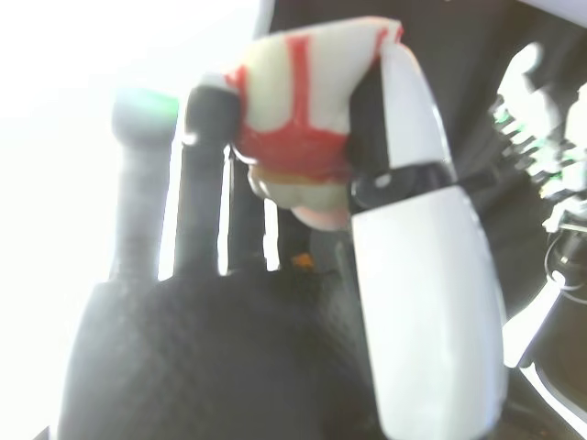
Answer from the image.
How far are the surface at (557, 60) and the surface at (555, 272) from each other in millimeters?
385
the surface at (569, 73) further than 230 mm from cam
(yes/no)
Yes.
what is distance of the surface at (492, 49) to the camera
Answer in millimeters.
528
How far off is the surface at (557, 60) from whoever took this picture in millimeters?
495
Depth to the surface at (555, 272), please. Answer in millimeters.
483
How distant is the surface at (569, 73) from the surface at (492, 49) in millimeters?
142
